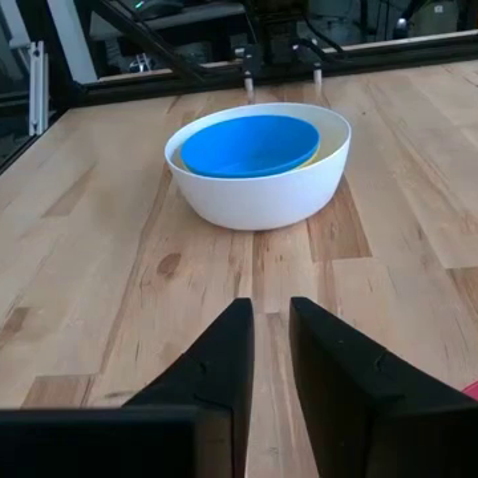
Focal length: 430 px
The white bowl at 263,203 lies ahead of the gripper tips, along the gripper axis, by 21.7 centimetres.
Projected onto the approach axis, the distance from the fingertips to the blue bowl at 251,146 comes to 32.6 centimetres.
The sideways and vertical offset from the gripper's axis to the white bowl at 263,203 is 1.3 centimetres to the right and 3.2 centimetres down.
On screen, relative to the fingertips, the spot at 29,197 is higher.
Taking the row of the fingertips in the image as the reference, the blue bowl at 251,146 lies above it.
